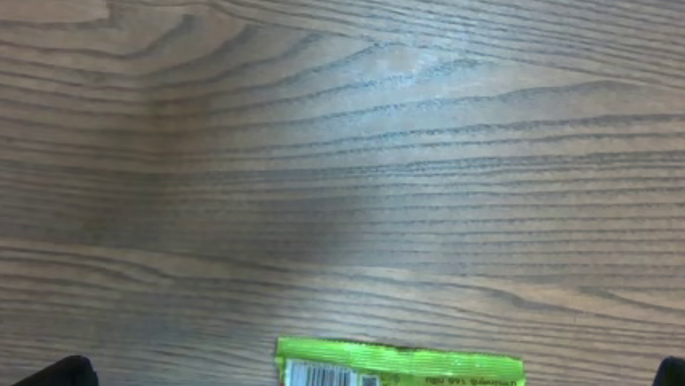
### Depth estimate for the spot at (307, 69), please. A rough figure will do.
27 cm

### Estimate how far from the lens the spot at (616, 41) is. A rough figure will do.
28 cm

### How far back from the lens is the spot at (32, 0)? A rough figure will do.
25 cm

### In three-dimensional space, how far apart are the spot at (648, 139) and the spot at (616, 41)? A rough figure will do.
6 cm

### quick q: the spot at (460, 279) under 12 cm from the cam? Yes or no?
no

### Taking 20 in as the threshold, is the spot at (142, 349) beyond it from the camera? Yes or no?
no

